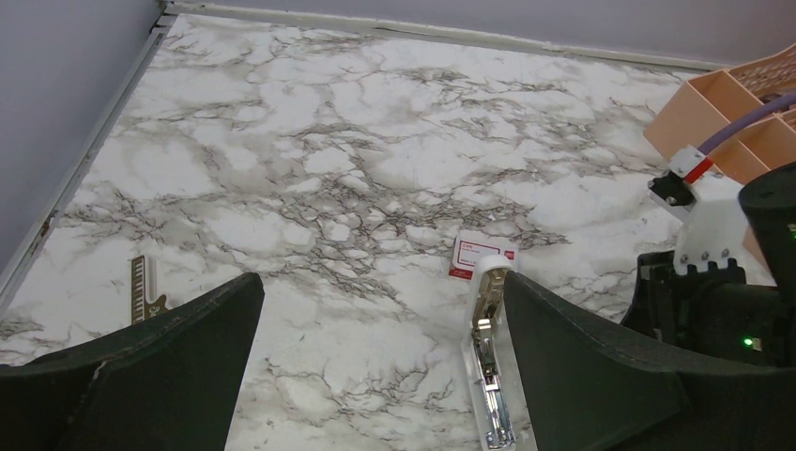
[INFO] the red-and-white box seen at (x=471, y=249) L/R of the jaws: right
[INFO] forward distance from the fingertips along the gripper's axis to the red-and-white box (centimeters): 17.5
